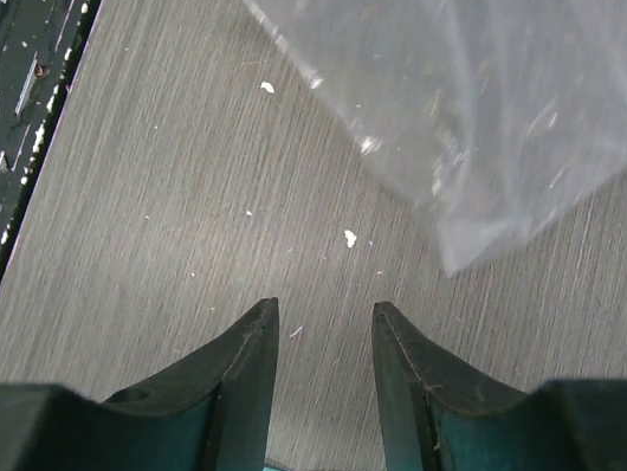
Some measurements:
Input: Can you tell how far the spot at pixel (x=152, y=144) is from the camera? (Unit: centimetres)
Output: 28.9 centimetres
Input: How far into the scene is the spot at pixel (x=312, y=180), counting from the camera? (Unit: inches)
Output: 11.3 inches
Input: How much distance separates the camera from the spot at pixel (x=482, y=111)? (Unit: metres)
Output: 0.293 metres
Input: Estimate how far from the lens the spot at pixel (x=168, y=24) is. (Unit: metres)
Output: 0.298 metres
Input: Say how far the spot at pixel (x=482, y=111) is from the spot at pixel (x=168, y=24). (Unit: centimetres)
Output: 20.4 centimetres
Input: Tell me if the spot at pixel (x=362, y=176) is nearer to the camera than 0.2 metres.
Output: no
